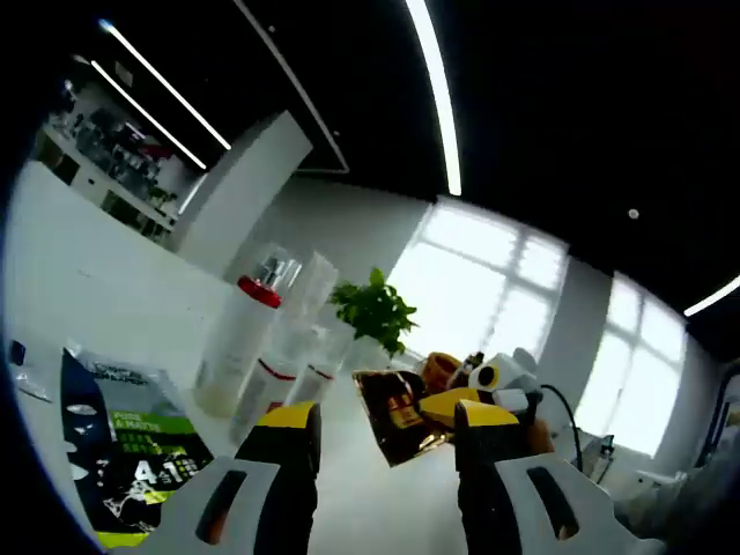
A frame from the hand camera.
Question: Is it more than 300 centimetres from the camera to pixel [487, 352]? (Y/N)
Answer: N

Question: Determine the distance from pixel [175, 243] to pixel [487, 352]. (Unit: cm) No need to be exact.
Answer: roughly 330 centimetres

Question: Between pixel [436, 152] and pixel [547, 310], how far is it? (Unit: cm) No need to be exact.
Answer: roughly 198 centimetres

